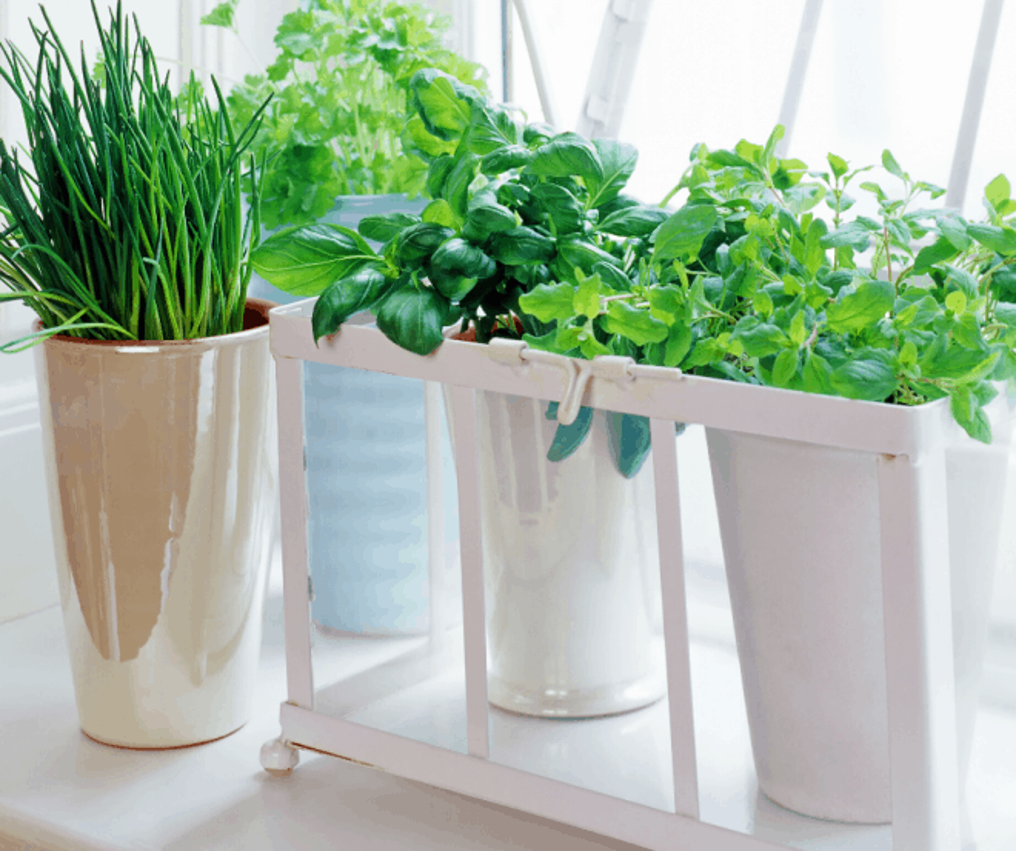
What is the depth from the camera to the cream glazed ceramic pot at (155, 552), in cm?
147.2
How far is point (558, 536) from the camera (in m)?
1.401
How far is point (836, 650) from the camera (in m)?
1.332
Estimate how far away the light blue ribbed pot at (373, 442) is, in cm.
149.8
